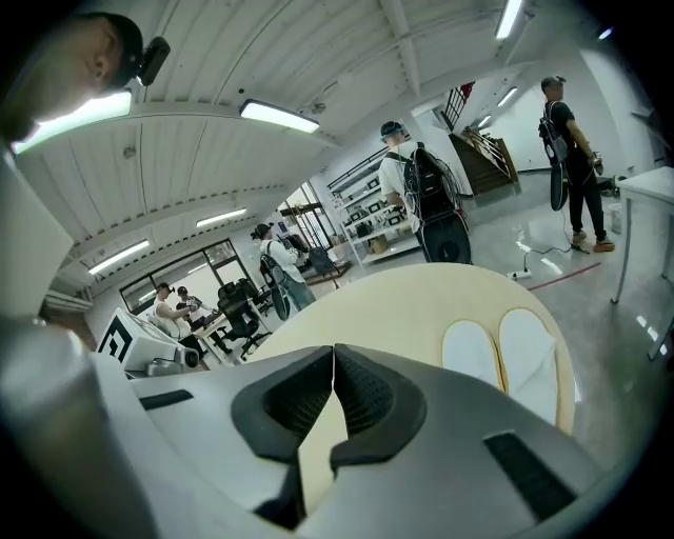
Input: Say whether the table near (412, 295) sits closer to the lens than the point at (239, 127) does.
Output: Yes
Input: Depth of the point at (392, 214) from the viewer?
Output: Depth: 3.00 metres.
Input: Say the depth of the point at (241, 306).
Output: 2.24 metres from the camera.
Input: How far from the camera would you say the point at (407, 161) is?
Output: Estimated at 0.97 metres.
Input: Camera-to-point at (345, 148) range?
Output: The depth is 3.24 metres.
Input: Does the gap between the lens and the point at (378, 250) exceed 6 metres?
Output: No
